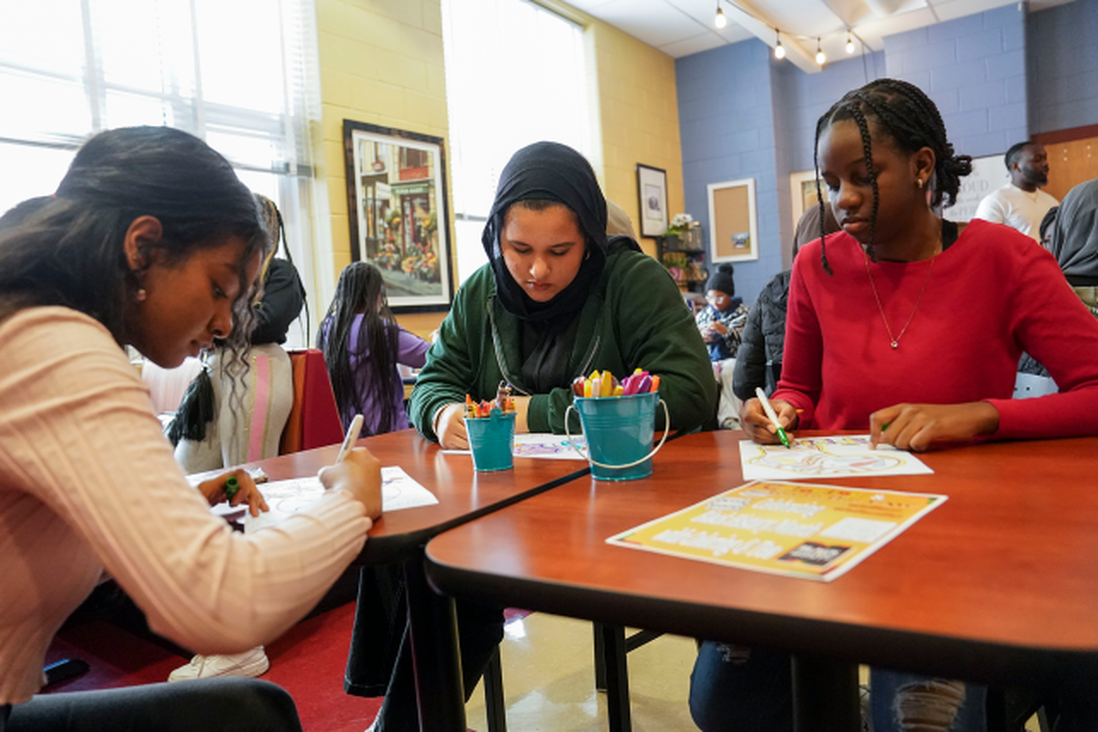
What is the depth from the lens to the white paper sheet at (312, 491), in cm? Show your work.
Edges: (244, 522), (432, 493)
Physical size parallel to the image plane: about 25.9 cm
Apparent size = sqrt((432 - 244)^2 + (522 - 493)^2) = 190 px
Focal length: about 770 px
Distance = focal length * physical size / apparent size = 770 * 25.9 / 190 = 105.0 cm
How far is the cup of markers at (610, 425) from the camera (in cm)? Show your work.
Edges: (607, 371), (607, 480)
Physical size parallel to the image plane: about 14.3 cm
Apparent size = 480 - 371 = 109 px
Distance = focal length * physical size / apparent size = 770 * 14.3 / 109 = 101.0 cm
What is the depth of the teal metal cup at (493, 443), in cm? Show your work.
Edges: (495, 408), (495, 470)
Physical size parallel to the image plane: about 9.3 cm
Apparent size = 470 - 408 = 62 px
Distance = focal length * physical size / apparent size = 770 * 9.3 / 62 = 115.5 cm
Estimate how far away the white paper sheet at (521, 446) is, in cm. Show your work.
Edges: (442, 451), (579, 455)
Physical size parallel to the image plane: about 23.5 cm
Apparent size = sqrt((579 - 442)^2 + (455 - 451)^2) = 137 px
Distance = focal length * physical size / apparent size = 770 * 23.5 / 137 = 132.1 cm
